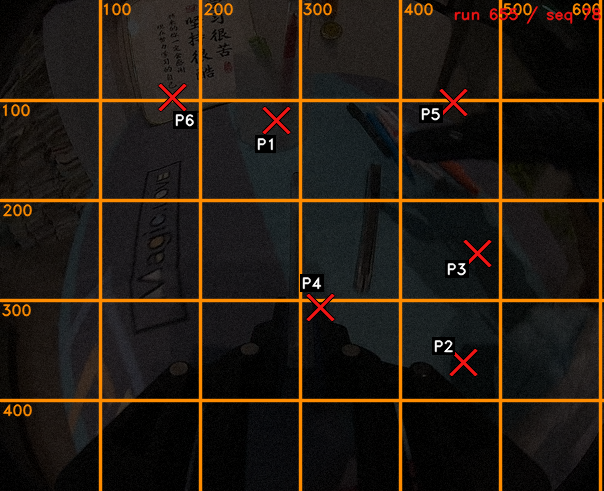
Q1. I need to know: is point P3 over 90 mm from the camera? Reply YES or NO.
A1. YES

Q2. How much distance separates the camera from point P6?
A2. ~235 mm

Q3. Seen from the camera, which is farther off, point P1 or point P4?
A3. point P1

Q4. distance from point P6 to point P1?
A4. ~191 mm

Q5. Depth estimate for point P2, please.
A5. ~110 mm

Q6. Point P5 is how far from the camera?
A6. ~676 mm

